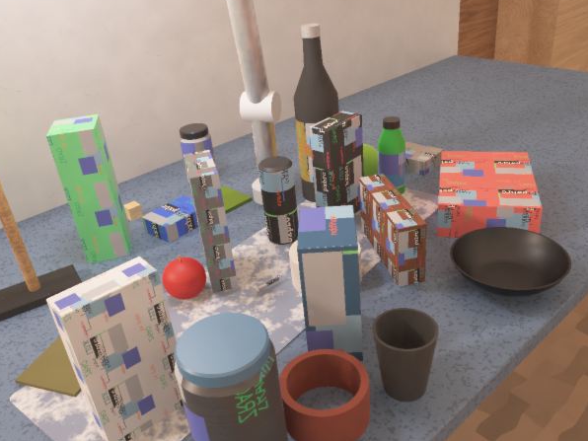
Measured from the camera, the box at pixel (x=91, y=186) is eighty-four centimetres away.
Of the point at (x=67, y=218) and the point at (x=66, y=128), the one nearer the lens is the point at (x=66, y=128).
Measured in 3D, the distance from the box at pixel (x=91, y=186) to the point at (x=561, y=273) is sixty-seven centimetres.
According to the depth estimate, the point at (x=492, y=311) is seventy centimetres from the camera.
